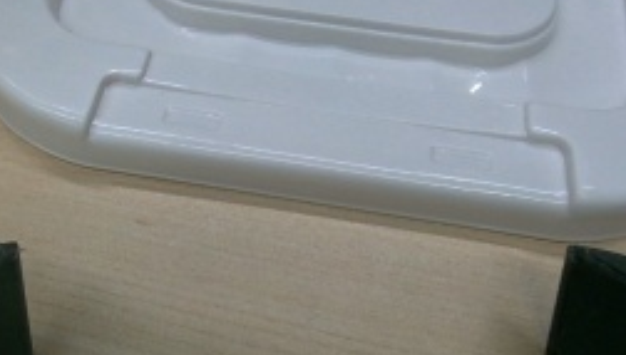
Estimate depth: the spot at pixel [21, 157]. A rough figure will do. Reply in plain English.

About 11 cm from the camera.

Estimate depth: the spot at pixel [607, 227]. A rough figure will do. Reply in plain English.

About 11 cm from the camera.

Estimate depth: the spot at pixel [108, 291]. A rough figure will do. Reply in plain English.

About 10 cm from the camera.

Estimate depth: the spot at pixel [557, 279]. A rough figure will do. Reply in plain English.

About 11 cm from the camera.

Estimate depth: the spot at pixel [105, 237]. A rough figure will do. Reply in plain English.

About 10 cm from the camera.

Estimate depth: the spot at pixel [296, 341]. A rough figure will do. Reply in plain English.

About 10 cm from the camera.

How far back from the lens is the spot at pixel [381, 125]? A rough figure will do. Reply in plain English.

That's 11 cm.

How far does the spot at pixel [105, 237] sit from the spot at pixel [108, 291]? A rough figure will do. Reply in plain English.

Looks like 1 cm.

